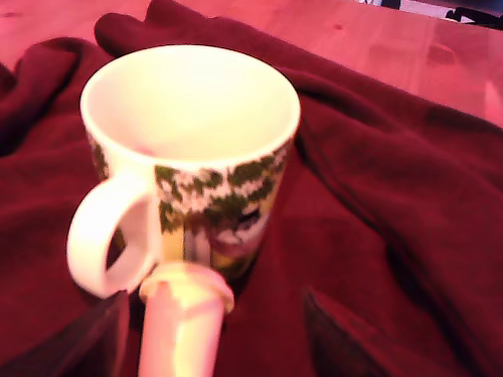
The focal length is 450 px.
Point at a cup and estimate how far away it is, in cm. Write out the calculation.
Position in the image: (190, 125)
Edge pixels: (175, 261), (196, 45)
Span in pixels = √((196 - 175)² + (261 - 45)²) = 217 px
Real span ≈ 9.5 cm
Depth = focal length · real span / span in pixels = 450 · 9.5 / 217 = 19.7 cm
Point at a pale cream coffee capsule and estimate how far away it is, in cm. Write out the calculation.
Position in the image: (186, 298)
Edge pixels: (143, 333), (219, 335)
Span in pixels = √((219 - 143)² + (335 - 333)²) = 76 px
Real span ≈ 2.8 cm
Depth = focal length · real span / span in pixels = 450 · 2.8 / 76 = 16.6 cm
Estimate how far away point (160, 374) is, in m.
0.153
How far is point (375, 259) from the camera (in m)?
0.207
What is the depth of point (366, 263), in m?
0.206
